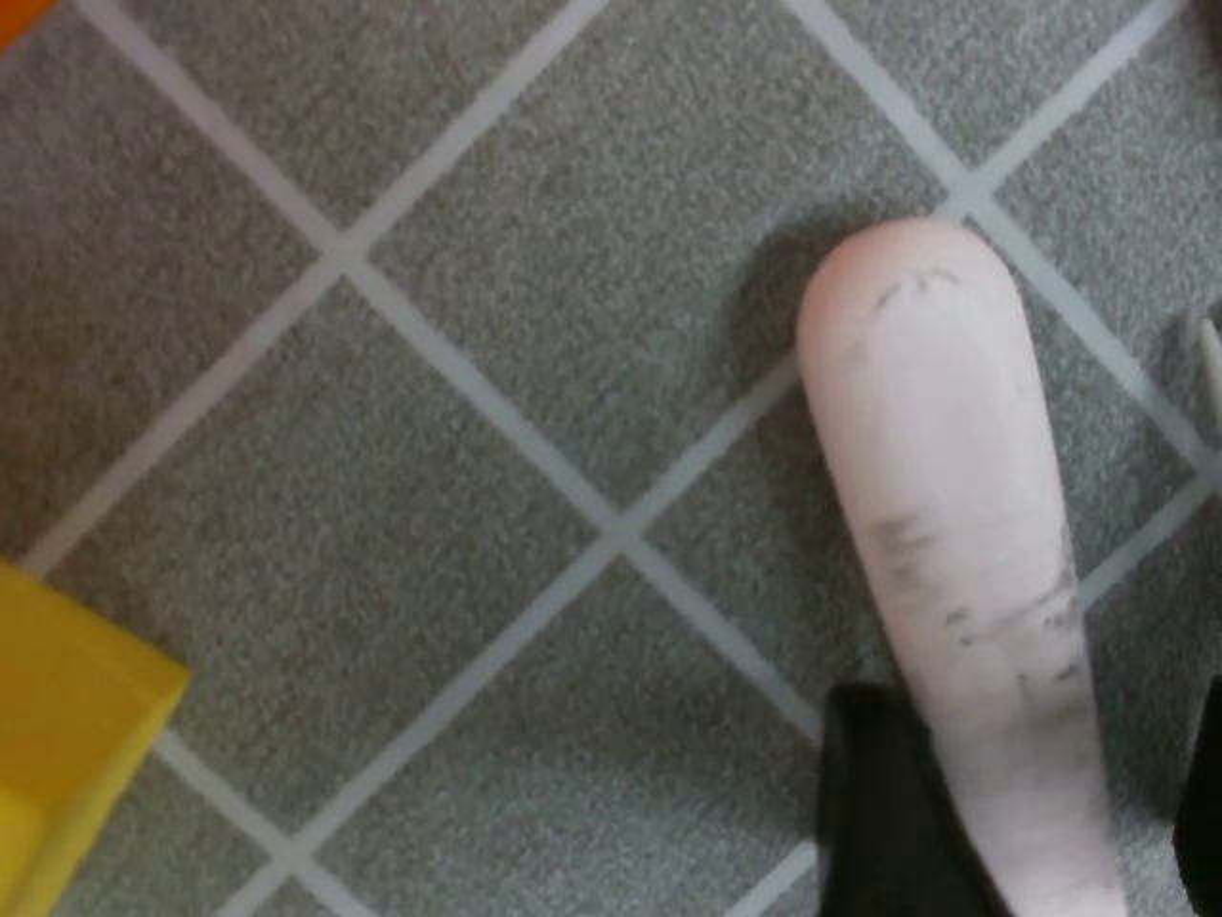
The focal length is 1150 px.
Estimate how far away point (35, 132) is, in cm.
11.5
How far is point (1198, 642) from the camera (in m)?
0.131
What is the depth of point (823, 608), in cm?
12.8
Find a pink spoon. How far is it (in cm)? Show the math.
Pixel: (936, 480)
Opposite edges: (875, 604), (1072, 552)
Apparent span = √((1072 − 875)² + (604 − 552)²) = 204 px
Real span ≈ 1.9 cm
Distance from the camera = focal length × real span / apparent span = 1150 × 1.9 / 204 = 10.7 cm
